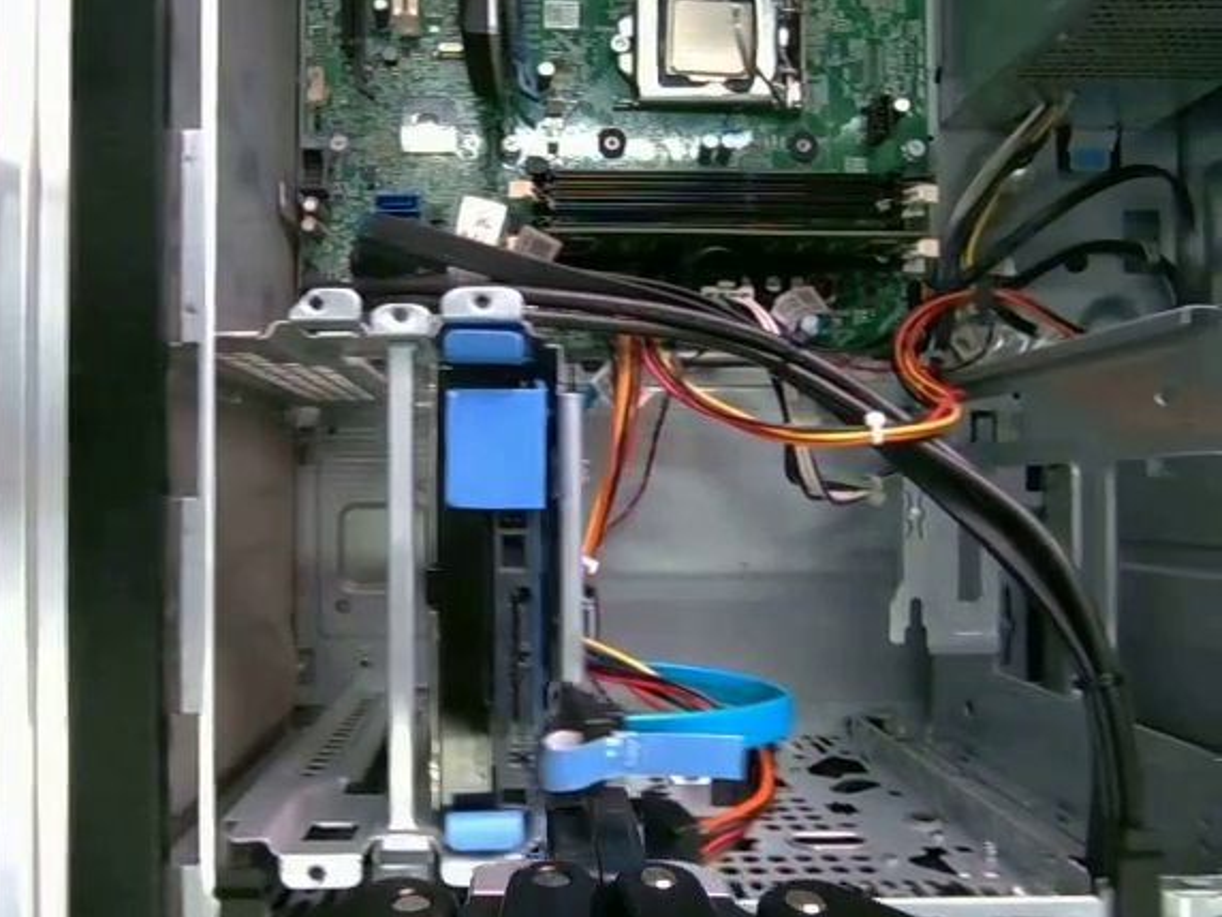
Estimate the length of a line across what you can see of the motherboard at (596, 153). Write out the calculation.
Actual size ≈ 24.0 cm
Opposite edges: (302, 153), (930, 153)
Size in pixels = 930 − 302 = 628 px
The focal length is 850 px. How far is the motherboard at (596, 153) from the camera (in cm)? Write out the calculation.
Depth = focal length × actual size / size in pixels = 850 × 24.0 / 628 = 32.5 cm
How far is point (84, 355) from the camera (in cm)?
16.6
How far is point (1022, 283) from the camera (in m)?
0.33
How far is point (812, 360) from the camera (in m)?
0.26
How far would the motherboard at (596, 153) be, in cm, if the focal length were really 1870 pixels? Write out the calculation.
Depth = focal length × actual size / size in pixels = 1870 × 24.0 / 628 = 71.5 cm
